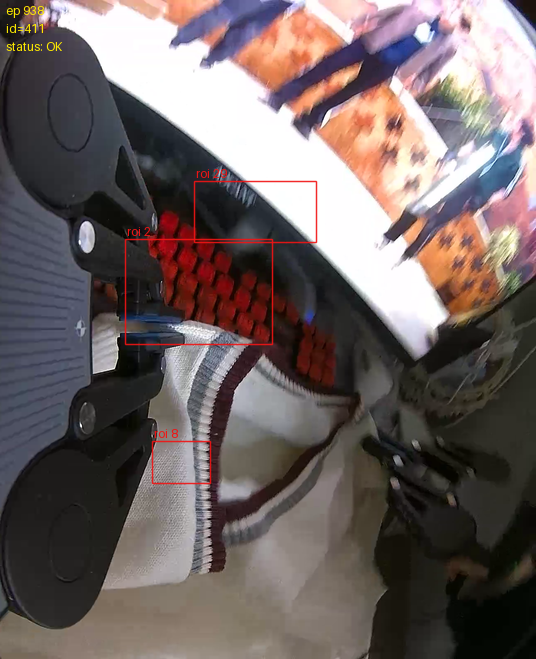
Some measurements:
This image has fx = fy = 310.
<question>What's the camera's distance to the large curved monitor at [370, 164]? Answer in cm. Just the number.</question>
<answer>22</answer>
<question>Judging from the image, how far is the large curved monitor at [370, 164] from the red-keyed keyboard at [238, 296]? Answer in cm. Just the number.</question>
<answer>16</answer>
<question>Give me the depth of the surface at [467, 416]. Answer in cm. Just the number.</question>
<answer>36</answer>
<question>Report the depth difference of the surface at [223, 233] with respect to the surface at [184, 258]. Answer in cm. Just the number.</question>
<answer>6</answer>
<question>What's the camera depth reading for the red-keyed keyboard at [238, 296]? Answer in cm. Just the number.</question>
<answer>26</answer>
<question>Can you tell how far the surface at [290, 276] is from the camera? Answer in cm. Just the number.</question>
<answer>36</answer>
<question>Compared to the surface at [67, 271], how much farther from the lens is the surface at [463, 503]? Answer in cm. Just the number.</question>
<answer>13</answer>
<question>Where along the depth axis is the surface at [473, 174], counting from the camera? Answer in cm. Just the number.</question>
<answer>20</answer>
